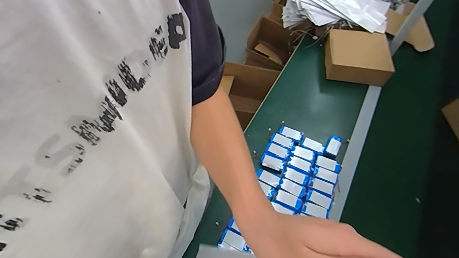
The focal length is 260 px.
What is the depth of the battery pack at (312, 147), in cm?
76.7
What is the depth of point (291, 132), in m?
0.789
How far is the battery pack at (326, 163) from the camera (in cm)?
73.2
